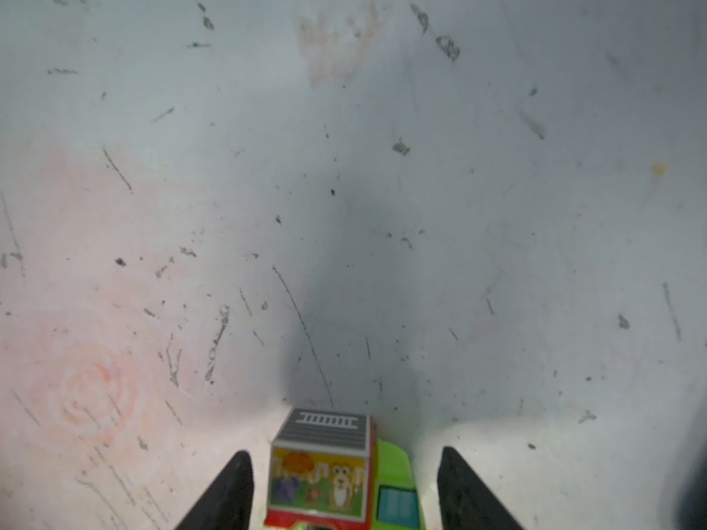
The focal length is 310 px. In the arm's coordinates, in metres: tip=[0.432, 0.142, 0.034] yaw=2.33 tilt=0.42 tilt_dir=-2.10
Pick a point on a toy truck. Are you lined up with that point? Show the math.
Toy truck: at (322, 472)
Spot straight below the gripper: (337, 466)
Gap right in the image ≈ -0.003 m
Gap up in the image ≈ 0.003 m
Image right, in the arm's axes = (cos(yaw), sin(yaw)) = (cos(2.33), sin(2.33)) = (-0.688, 0.725)
Image up, in the arm's axes = (-sin(yaw), cos(yaw)) = (-0.725, -0.688)
Move = gap right * image right + gap up * image up = -0.003 * (-0.688, 0.725) + 0.003 * (-0.725, -0.688) = (0.000, -0.004) m
Goal = tip + move = (0.432, 0.142) + (0.000, -0.004) = (0.432, 0.138) m
Distance to move = sqrt(0.000^2 + (-0.004)^2) = 0.004 m
Lined up (within 0.02 m)? 0.004 < 0.02, so yes
